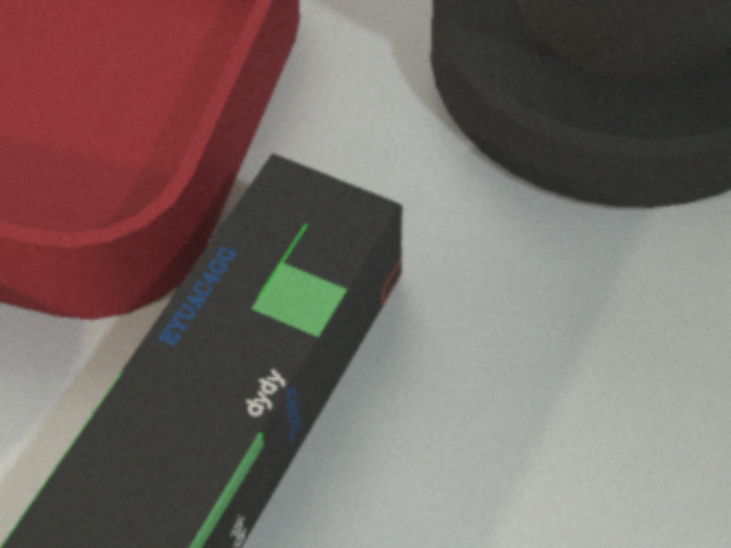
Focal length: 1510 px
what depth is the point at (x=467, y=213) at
49.7 cm
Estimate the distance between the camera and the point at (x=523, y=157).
49.1 cm
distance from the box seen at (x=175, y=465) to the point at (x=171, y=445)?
0.6 cm
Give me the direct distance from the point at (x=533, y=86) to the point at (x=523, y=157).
2.4 cm
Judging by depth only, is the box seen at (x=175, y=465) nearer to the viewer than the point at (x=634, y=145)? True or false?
True
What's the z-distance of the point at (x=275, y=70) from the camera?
52.3 cm
